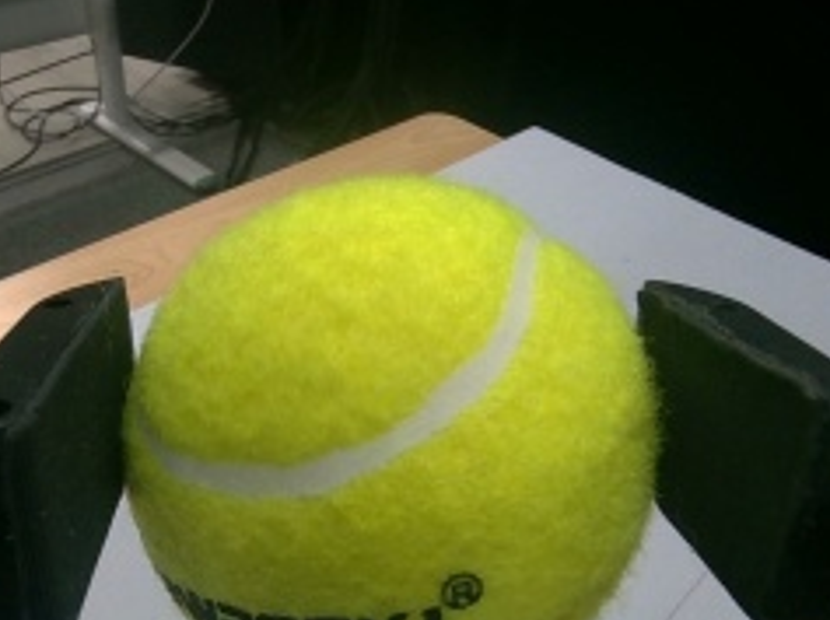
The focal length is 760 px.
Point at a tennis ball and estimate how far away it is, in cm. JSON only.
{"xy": [390, 411], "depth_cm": 6.5}
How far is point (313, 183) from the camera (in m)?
0.582
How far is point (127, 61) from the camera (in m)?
2.264
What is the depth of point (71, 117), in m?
2.086
